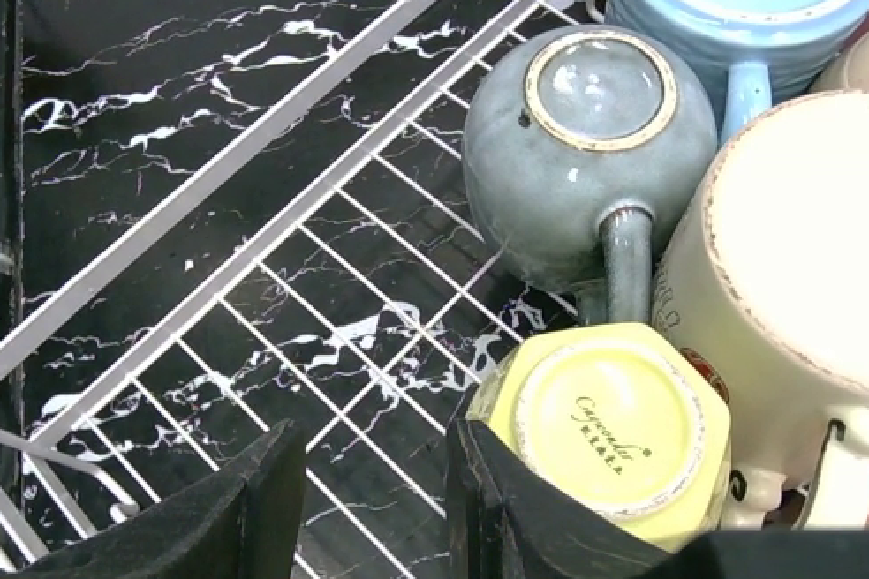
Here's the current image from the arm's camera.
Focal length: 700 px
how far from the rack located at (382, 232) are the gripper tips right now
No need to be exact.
25 centimeters

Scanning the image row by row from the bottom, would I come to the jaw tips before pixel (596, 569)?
no

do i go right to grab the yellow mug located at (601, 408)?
yes

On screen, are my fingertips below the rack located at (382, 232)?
yes

